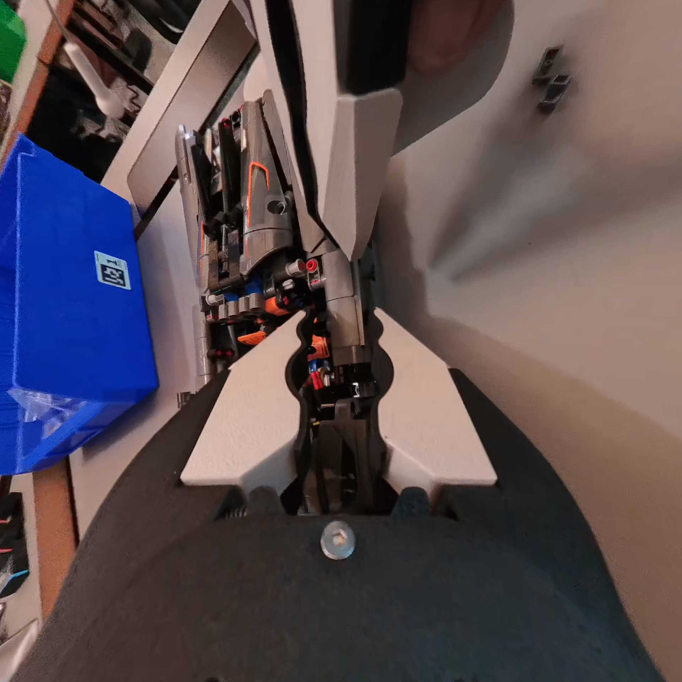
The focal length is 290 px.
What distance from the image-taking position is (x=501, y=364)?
14.4 cm

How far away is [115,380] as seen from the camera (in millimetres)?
255

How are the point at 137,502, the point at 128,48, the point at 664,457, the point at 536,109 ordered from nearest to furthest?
the point at 137,502
the point at 664,457
the point at 536,109
the point at 128,48

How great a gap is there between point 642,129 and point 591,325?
9.0 centimetres

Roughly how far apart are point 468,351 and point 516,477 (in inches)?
3.83

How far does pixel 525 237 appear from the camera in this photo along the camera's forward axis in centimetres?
14.5

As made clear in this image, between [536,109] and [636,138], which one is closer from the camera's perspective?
[636,138]

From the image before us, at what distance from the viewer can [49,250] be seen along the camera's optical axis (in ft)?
0.847

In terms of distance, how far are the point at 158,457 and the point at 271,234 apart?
0.360ft

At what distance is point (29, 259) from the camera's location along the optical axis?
24.0 cm

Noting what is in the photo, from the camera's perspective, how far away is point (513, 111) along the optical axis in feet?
0.509

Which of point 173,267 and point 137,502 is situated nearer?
point 137,502

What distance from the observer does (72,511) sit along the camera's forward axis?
1.157ft

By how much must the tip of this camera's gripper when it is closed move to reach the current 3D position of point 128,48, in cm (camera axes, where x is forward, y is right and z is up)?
(195.7, -156.7, 214.3)

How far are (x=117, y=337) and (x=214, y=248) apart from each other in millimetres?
193

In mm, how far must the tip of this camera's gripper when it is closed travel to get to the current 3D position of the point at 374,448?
88

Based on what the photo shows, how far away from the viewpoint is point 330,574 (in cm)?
4.5

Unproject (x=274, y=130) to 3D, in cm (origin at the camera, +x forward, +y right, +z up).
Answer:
(15.4, -3.6, 11.3)

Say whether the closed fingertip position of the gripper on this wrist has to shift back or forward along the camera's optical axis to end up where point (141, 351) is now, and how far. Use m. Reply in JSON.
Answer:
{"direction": "forward", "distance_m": 0.140}

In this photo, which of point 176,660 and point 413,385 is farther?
point 413,385

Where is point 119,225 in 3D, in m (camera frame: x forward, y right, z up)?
(0.344, -0.266, 0.138)

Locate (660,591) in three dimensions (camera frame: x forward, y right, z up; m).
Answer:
(0.108, 0.121, -0.094)

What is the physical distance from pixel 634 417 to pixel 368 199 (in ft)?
0.451

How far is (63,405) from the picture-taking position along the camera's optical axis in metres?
0.330

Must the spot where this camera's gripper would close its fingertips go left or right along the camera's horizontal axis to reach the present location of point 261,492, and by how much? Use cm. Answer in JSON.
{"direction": "left", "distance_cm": 1.7}

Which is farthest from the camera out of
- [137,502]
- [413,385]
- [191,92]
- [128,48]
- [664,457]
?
[128,48]
